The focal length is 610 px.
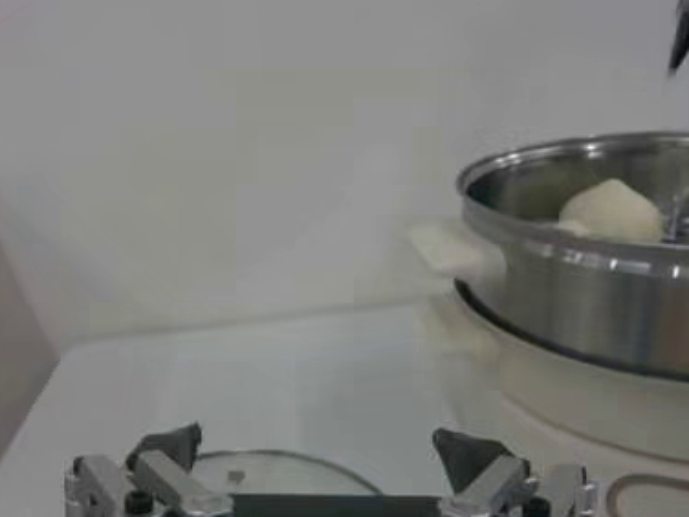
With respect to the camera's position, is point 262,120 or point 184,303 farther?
point 184,303

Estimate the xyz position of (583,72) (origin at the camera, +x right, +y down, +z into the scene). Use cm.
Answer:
(25.3, -19.7, 67.8)

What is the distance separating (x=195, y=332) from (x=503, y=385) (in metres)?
0.42

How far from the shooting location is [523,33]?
655 millimetres

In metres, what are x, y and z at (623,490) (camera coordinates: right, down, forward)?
(0.164, 0.137, 0.361)

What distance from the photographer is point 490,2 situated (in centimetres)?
64.0

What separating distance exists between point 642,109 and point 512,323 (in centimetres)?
44.0

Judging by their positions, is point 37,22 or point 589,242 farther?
point 37,22

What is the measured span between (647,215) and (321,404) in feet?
1.04

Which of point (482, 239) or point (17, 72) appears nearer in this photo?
point (482, 239)

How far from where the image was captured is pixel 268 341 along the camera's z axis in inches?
27.07

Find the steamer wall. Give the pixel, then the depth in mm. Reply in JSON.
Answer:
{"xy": [664, 310], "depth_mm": 313}

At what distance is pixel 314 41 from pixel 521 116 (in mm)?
239

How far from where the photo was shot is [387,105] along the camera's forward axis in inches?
26.11

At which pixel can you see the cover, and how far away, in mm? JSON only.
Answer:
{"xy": [270, 479], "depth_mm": 464}

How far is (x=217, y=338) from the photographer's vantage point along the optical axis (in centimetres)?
70.0

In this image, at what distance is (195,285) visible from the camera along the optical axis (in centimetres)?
70.9

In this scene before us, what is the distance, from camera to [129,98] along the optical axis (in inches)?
24.66

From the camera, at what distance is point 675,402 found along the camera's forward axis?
1.078ft
